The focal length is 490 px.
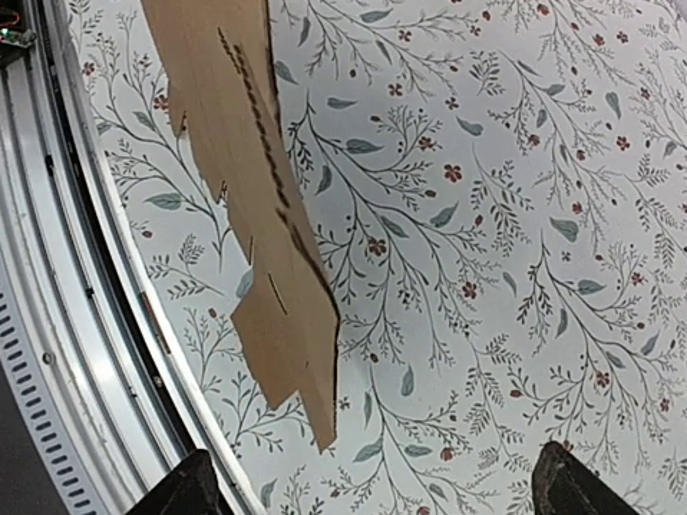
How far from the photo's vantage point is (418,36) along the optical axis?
1.441 ft

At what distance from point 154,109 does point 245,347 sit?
0.227 meters

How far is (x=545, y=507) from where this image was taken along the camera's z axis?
0.274ft

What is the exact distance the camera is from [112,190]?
1.300 ft

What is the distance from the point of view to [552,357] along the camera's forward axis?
0.409 metres

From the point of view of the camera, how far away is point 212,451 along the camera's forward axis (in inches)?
14.83

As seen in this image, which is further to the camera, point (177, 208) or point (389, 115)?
point (389, 115)

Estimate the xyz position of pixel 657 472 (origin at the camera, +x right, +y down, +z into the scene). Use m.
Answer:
(0.321, 0.231, 0.403)

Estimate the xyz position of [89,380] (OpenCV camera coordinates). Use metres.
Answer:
(-0.217, 0.108, 0.373)

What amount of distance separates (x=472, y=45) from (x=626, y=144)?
19.4cm

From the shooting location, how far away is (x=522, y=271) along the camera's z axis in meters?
0.417

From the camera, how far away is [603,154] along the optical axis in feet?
1.445

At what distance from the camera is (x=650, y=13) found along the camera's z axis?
1.562ft

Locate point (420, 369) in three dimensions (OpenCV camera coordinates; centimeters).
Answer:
(6.4, 9.4, 39.9)

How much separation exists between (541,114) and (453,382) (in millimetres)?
270

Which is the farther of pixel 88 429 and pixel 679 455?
pixel 679 455

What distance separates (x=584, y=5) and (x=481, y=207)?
0.970 feet

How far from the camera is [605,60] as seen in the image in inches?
18.00

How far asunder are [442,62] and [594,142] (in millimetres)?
176

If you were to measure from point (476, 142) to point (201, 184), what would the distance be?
25.0 centimetres
